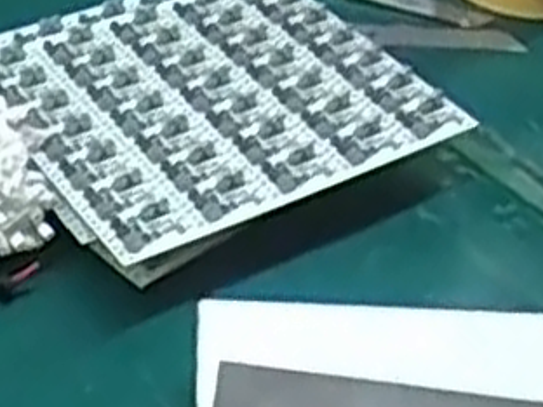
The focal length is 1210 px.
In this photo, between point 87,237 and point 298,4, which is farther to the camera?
point 298,4

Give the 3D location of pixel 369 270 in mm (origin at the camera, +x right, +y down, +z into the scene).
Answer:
(44, 30, 563)

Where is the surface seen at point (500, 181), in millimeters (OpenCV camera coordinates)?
(115, -12, 631)

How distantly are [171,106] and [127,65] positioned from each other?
0.040 metres

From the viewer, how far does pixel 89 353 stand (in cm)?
51.5

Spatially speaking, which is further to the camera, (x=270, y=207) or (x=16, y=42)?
(x=16, y=42)

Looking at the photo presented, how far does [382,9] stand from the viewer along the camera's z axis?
2.416 feet

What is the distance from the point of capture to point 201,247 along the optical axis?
54.0 centimetres

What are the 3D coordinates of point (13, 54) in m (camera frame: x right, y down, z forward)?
(-0.133, -0.076, 0.613)

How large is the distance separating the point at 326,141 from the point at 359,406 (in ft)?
0.600

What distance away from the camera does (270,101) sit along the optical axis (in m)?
0.602

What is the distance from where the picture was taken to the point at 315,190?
56.1 centimetres

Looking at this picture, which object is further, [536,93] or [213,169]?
[536,93]

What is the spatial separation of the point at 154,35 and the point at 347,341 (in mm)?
219

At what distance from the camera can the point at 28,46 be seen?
62.0 centimetres

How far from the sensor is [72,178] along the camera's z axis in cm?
54.7

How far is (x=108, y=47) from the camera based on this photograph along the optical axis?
626 millimetres

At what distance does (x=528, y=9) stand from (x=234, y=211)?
289mm

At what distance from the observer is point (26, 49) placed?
61.7cm

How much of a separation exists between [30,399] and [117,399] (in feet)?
0.116

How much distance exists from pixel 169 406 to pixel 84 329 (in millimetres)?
59
